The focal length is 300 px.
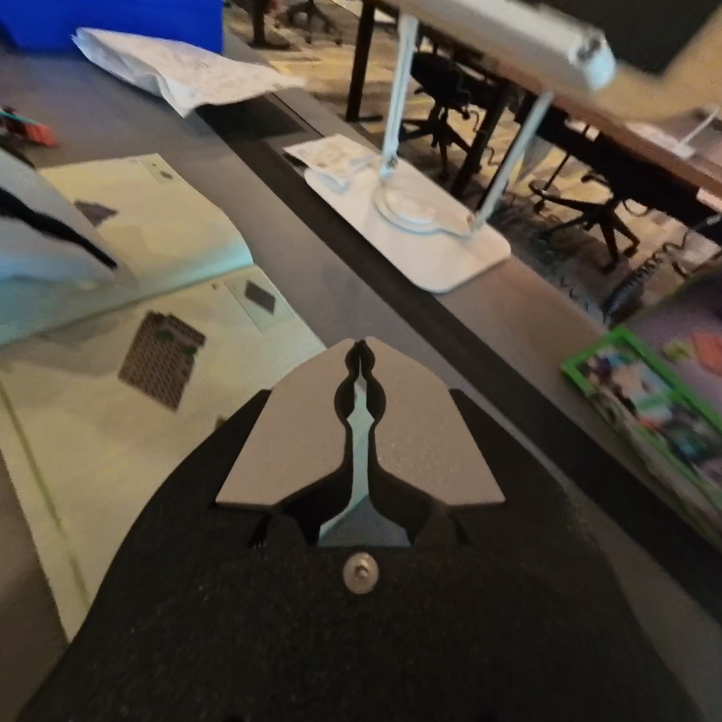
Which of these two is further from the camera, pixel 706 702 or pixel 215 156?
pixel 215 156

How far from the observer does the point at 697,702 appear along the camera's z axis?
0.526 feet

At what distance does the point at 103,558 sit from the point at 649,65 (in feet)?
1.28

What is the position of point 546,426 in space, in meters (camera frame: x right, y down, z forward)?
(0.145, 0.051, 0.237)

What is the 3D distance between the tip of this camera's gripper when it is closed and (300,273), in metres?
0.15

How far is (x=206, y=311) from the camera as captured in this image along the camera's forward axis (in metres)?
0.22

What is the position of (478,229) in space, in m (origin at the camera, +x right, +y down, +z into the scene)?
(0.143, -0.159, 0.368)

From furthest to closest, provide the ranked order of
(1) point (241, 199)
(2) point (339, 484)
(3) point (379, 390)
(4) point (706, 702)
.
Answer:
(1) point (241, 199) > (4) point (706, 702) > (3) point (379, 390) > (2) point (339, 484)

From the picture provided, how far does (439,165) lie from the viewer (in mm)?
2110

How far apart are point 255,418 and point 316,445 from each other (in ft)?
0.07

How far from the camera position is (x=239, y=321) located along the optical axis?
0.22m

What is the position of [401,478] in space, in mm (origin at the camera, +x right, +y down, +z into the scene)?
(9, 27, 68)

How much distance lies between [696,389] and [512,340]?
4.75 inches

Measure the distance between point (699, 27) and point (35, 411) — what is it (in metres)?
0.42

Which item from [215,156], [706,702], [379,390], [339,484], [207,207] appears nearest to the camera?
[339,484]

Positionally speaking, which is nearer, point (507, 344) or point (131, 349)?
point (131, 349)

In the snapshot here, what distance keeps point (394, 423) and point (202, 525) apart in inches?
1.94

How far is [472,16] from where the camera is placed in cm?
20.5

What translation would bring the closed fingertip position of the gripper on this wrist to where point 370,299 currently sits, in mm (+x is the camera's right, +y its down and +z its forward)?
(8, -47, 126)

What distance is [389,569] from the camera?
50 mm

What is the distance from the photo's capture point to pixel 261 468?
0.233 feet

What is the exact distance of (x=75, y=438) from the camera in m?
0.16

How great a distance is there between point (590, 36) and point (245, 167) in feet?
1.02

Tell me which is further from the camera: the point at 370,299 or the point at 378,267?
the point at 378,267

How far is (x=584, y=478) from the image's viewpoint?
0.22 m

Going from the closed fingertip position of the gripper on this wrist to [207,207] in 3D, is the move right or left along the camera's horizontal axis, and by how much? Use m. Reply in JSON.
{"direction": "left", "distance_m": 0.134}

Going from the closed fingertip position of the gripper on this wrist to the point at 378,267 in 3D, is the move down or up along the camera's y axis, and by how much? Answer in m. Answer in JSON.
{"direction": "up", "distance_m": 0.083}
